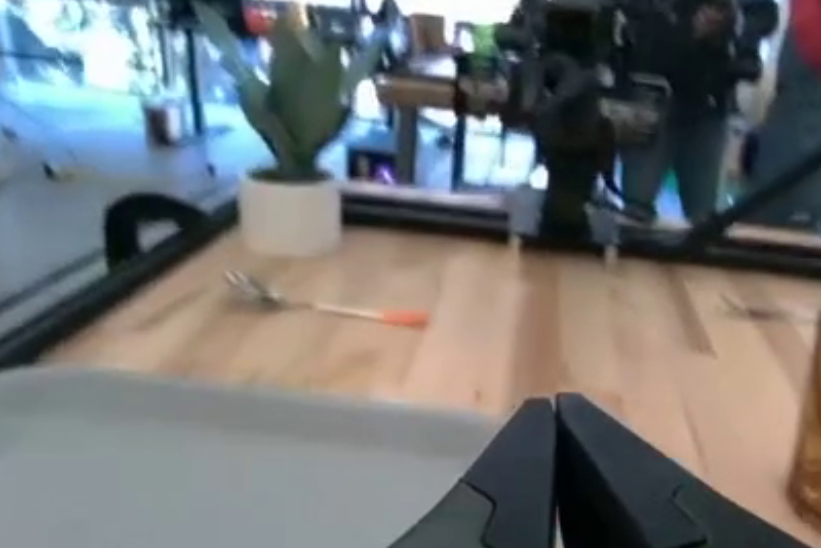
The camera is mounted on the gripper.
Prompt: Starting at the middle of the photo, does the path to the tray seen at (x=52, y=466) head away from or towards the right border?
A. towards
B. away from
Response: B.

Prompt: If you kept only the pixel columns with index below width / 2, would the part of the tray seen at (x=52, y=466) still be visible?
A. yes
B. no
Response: A.

